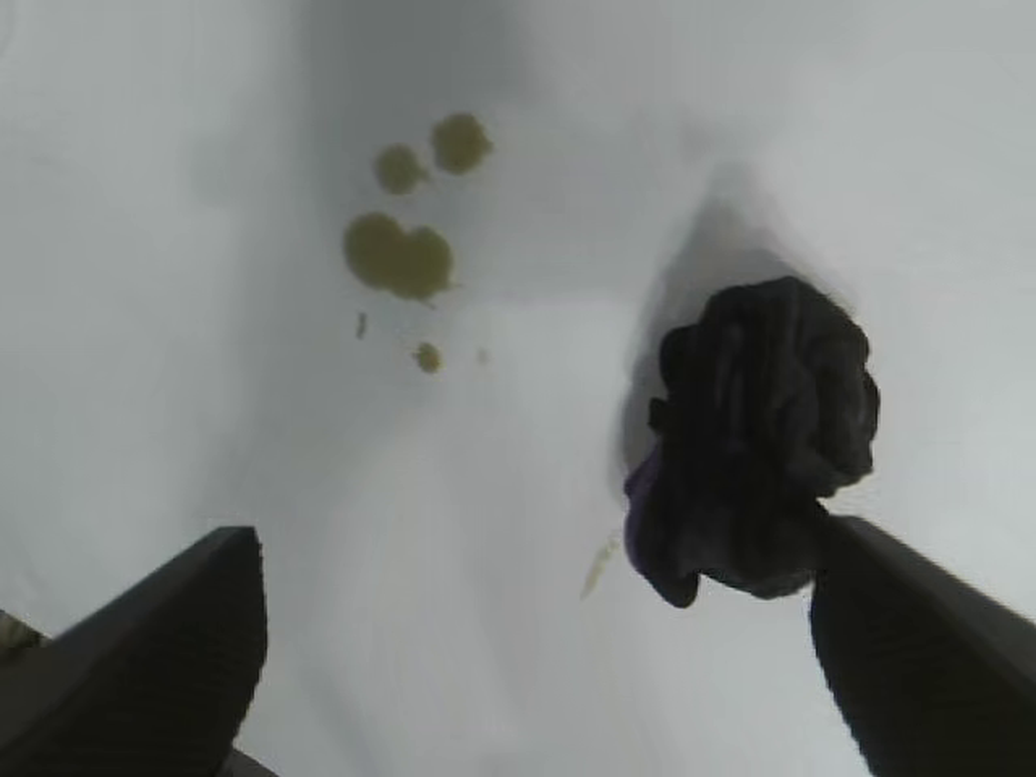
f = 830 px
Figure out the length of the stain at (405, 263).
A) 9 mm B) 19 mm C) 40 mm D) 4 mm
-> C) 40 mm
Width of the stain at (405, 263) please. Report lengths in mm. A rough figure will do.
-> 21 mm
